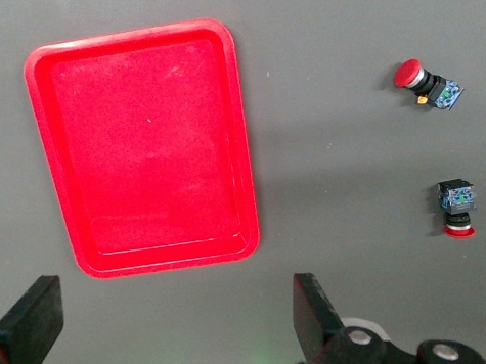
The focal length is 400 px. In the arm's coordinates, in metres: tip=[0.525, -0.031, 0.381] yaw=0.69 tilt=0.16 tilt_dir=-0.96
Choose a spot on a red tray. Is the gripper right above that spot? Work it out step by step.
Red tray: at (137, 107)
Where the gripper would land: (199, 127)
Gap right in the image ≈ -0.082 m
Gap up in the image ≈ 0.028 m
Image right, in the arm's axes = (cos(yaw), sin(yaw)) = (cos(0.69), sin(0.69)) = (0.771, 0.637)
Image up, in the arm's axes = (-sin(yaw), cos(yaw)) = (-0.637, 0.771)
Move = gap right × image right + gap up × image up = -0.082 × (0.771, 0.637) + 0.028 × (-0.637, 0.771) = (-0.081, -0.031) m
Goal = tip + move = (0.525, -0.031) + (-0.081, -0.031) = (0.444, -0.062) m
Distance to move = √((-0.081)² + (-0.031)²) = 0.087 m
Lined up (within 0.02 m)? 0.087 ≥ 0.02, so no
